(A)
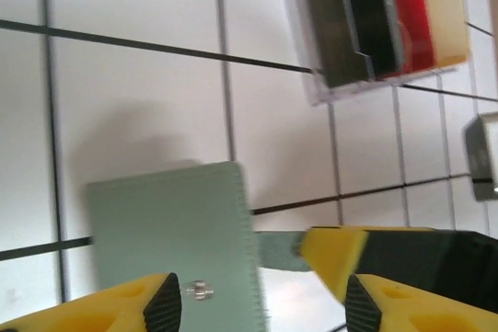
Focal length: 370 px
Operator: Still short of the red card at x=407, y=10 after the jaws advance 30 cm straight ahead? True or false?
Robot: false
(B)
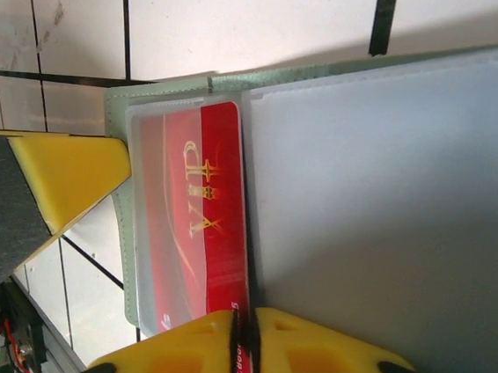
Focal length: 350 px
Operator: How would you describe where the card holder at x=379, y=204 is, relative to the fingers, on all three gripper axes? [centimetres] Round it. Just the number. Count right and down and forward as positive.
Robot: (+3, -4, -1)
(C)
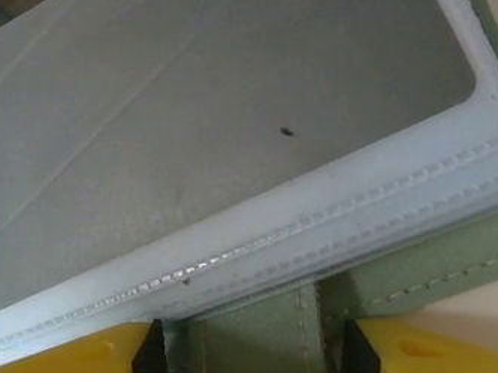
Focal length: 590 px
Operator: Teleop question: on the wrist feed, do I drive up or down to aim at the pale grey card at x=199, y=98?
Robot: up
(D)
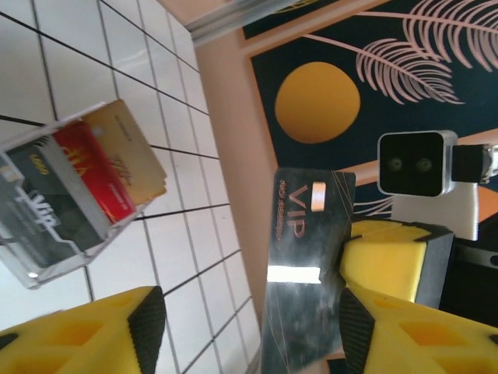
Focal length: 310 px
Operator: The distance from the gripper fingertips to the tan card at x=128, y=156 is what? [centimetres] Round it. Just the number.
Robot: 23
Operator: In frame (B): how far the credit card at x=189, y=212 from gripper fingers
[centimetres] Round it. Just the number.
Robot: 4
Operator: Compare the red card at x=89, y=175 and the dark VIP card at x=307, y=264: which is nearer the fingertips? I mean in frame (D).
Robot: dark VIP card
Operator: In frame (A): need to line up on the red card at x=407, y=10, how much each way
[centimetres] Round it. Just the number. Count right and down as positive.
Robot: (+11, -5)
